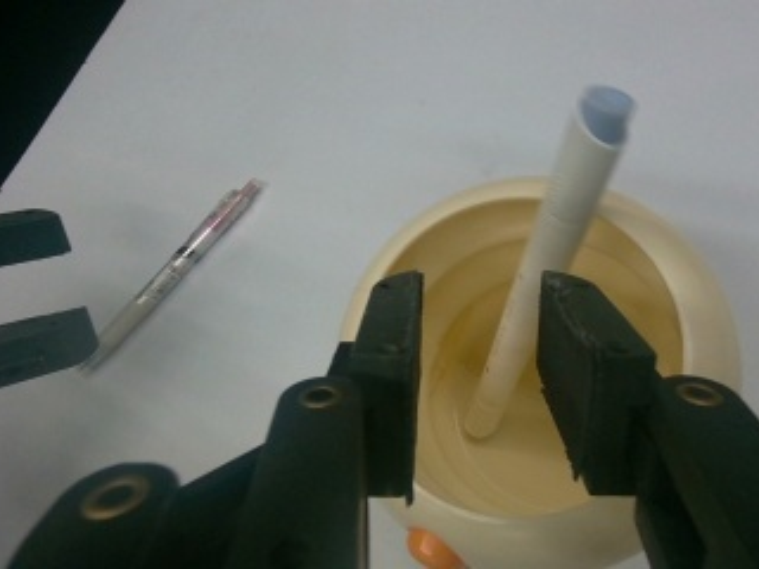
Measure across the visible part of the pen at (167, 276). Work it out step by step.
True span ≈ 15.1 cm
Opposite edges: (81, 371), (256, 180)
Span in the image = sqrt((256 - 81)^2 + (371 - 180)^2) = 259 px
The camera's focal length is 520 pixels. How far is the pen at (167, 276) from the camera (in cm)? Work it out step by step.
Distance from the camera = focal length * true span / span in the image = 520 * 15.1 / 259 = 30.3 cm
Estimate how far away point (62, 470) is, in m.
0.281
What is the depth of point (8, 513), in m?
0.283
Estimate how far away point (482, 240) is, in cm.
15.6
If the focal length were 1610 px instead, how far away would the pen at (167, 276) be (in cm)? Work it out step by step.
Distance from the camera = focal length * true span / span in the image = 1610 * 15.1 / 259 = 93.9 cm
